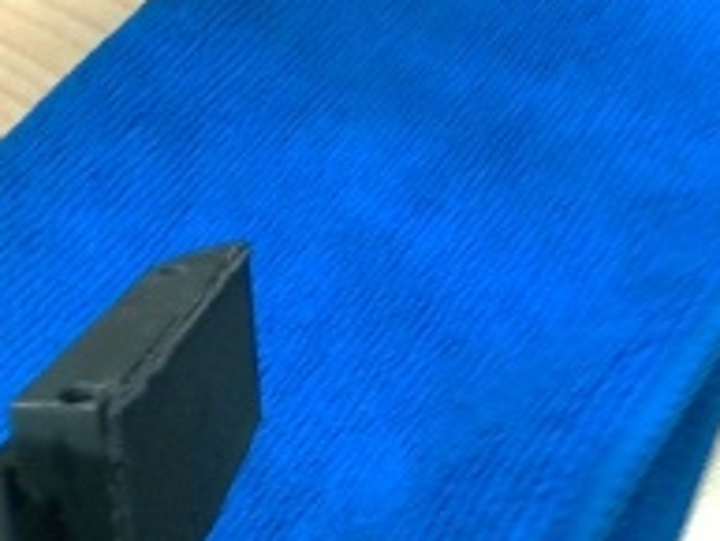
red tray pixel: not found
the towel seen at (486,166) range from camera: 15.3 centimeters
